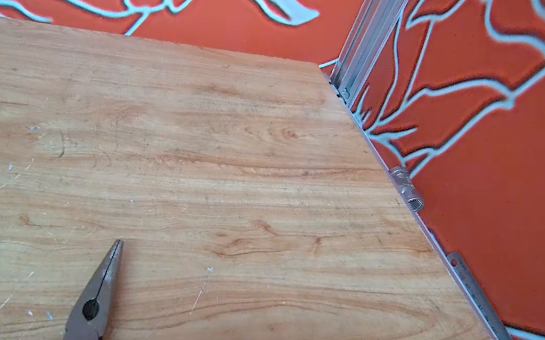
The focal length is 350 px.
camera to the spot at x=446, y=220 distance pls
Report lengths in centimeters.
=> Somewhere near 37 centimeters.
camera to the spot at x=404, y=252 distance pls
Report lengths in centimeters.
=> Somewhere near 29 centimeters.
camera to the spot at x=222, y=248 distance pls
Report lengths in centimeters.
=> Somewhere near 23 centimeters.
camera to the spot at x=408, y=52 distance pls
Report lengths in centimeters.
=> Somewhere near 45 centimeters.
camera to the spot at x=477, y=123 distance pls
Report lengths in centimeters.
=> Somewhere near 36 centimeters.
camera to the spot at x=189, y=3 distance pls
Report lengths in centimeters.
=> Somewhere near 45 centimeters.
